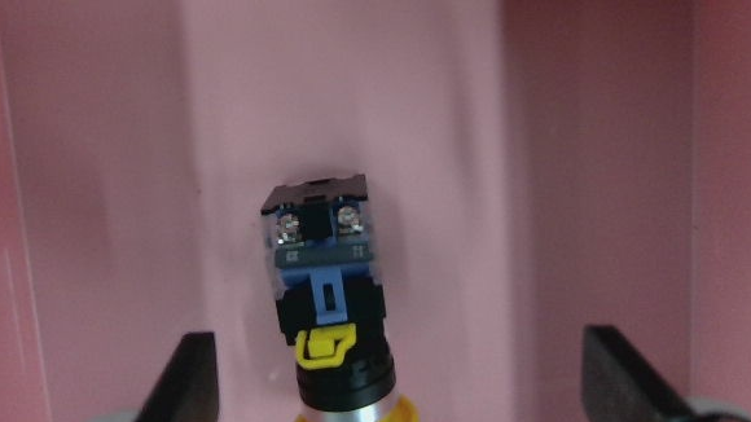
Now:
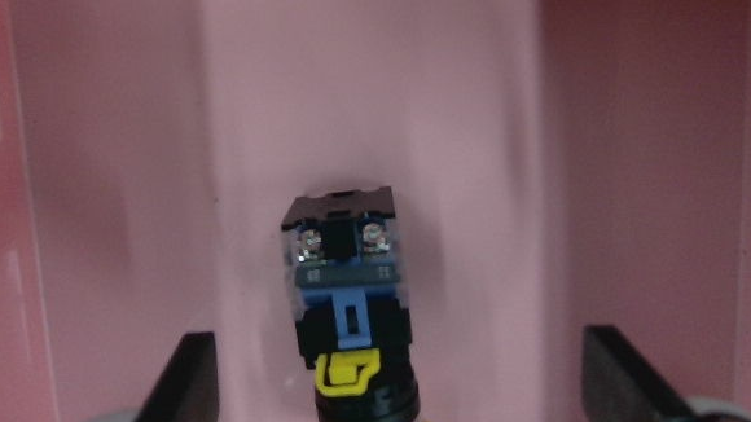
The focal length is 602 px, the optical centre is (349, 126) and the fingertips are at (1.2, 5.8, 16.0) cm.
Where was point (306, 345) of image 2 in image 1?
[286, 323]
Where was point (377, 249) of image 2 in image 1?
[351, 230]
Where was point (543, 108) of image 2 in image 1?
[504, 100]
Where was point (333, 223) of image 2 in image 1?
[310, 206]
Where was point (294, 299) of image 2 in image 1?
[274, 279]
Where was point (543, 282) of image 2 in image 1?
[507, 262]
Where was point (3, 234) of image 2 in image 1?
out of view
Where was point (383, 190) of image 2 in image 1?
[357, 178]
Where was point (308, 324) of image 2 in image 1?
[288, 302]
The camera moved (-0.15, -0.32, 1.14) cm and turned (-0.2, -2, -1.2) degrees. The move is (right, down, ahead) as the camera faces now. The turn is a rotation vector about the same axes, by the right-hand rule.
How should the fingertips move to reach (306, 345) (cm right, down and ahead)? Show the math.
Same point in image 1: (286, 323)
Lens distortion: small
Without the rotation = (286, 323) rotated by (0.2, 2, 1.2) degrees = (303, 319)
Disparity in y = 319 - 345 = -26 px
Pixels from centre = 319 - 126 = 193 px
Depth = (focal length × move down - pixels from centre × move ahead) / disparity = (602 × (-0.32) - 193 × 1.14) / (-26) = (-192.64 - 220.02) / (-26) = -412.66 / (-26) = 15.9 cm
Right of the camera = (x - centre x) × depth / focal length = (306 - 349) × 15.9 / 602 = -1.1 cm
Down from the camera = (y - centre y) × depth / focal length = (345 - 126) × 15.9 / 602 = 5.8 cm
Offset = (right, down, depth) - fingertips = (-1.1, 5.8, 15.9) - (1.2, 5.8, 16.0) = (-2.3, 0.0, -0.1) cm
Between the fingers? maybe
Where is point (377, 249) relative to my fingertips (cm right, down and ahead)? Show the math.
Same point in image 1: (351, 230)
Lens distortion: small
Without the rotation = (351, 230) rotated by (0.2, 2, 1.2) degrees = (370, 228)
Disparity in y = 228 - 249 = -21 px
Pixels from centre = 228 - 126 = 102 px
Depth = (focal length × move down - pixels from centre × move ahead) / disparity = (602 × (-0.32) - 102 × 1.14) / (-21) = (-192.64 - 116.28) / (-21) = -308.92 / (-21) = 14.7 cm
Right of the camera = (x - centre x) × depth / focal length = (377 - 349) × 14.7 / 602 = 0.7 cm
Down from the camera = (y - centre y) × depth / focal length = (249 - 126) × 14.7 / 602 = 3.0 cm
Offset = (right, down, depth) - fingertips = (0.7, 3.0, 14.7) - (1.2, 5.8, 16.0) = (-0.5, -2.8, -1.3) cm
Between the fingers? no
